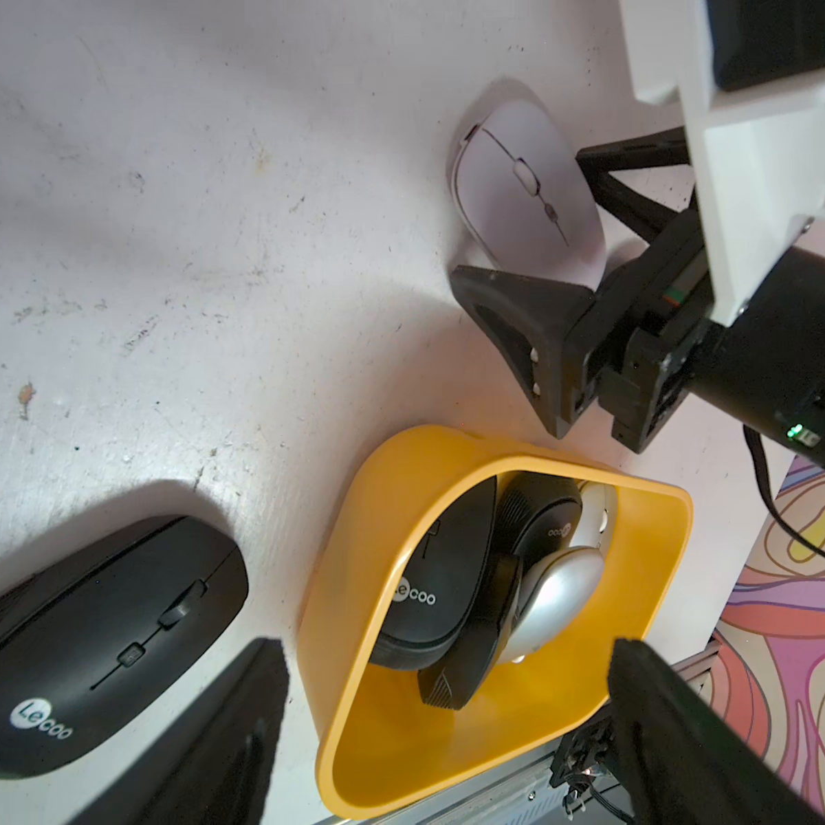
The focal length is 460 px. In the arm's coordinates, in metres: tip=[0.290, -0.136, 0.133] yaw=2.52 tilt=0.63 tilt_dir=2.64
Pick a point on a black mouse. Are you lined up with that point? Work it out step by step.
Black mouse: at (50, 668)
Spot straight below the gripper: (268, 439)
Offset right in the picture ≈ -0.079 m
Offset up in the picture ≈ -0.039 m
Picture right, in the arm's axes = (cos(yaw), sin(yaw)) = (cos(2.52), sin(2.52)) = (-0.813, 0.582)
Picture up, in the arm's axes = (-sin(yaw), cos(yaw)) = (-0.582, -0.813)
Move = offset right · picture right + offset up · picture up = -0.079 · (-0.813, 0.582) + (-0.039) · (-0.582, -0.813) = (0.087, -0.014) m
Goal = tip + move = (0.290, -0.136) + (0.087, -0.014) = (0.377, -0.150) m
Distance to move = √(0.087² + (-0.014)²) = 0.088 m
Lined up (within 0.02 m)? 0.088 ≥ 0.02, so no
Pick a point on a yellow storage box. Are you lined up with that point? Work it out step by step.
Yellow storage box: at (398, 749)
Spot straight below the gripper: (268, 439)
Offset right in the picture ≈ 0.028 m
Offset up in the picture ≈ -0.153 m
Picture right, in the arm's axes = (cos(yaw), sin(yaw)) = (cos(2.52), sin(2.52)) = (-0.813, 0.582)
Picture up, in the arm's axes = (-sin(yaw), cos(yaw)) = (-0.582, -0.813)
Move = offset right · picture right + offset up · picture up = 0.028 · (-0.813, 0.582) + (-0.153) · (-0.582, -0.813) = (0.066, 0.141) m
Goal = tip + move = (0.290, -0.136) + (0.066, 0.141) = (0.356, 0.005) m
Distance to move = √(0.066² + 0.141²) = 0.156 m
Lined up (within 0.02 m)? 0.156 ≥ 0.02, so no
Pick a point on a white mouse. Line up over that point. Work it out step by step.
White mouse: at (522, 193)
Spot straight below the gripper: (268, 439)
Offset right in the picture ≈ 0.120 m
Offset up in the picture ≈ 0.085 m
Picture right, in the arm's axes = (cos(yaw), sin(yaw)) = (cos(2.52), sin(2.52)) = (-0.813, 0.582)
Picture up, in the arm's axes = (-sin(yaw), cos(yaw)) = (-0.582, -0.813)
Move = offset right · picture right + offset up · picture up = 0.120 · (-0.813, 0.582) + 0.085 · (-0.582, -0.813) = (-0.147, 0.001) m
Goal = tip + move = (0.290, -0.136) + (-0.147, 0.001) = (0.143, -0.135) m
Distance to move = √((-0.147)² + 0.001²) = 0.147 m
Lined up already (within 0.02 m)? 0.147 ≥ 0.02, so no
